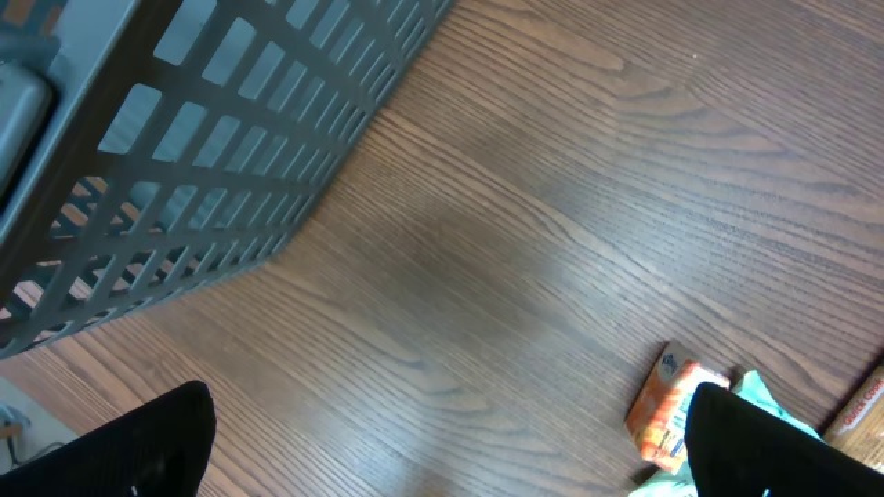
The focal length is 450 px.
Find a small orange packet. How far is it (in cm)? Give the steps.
Position in the image: (658, 413)
Endpoints: (643, 459), (698, 363)
Apparent size = sqrt((698 - 643)^2 + (459 - 363)^2) = 111 px
True size: about 7.4 cm
Distance from the camera = focal length * true size / apparent size = 450 * 7.4 / 111 = 30.0 cm
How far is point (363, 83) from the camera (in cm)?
30.0
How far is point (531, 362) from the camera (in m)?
0.36
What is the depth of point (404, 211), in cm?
37.2
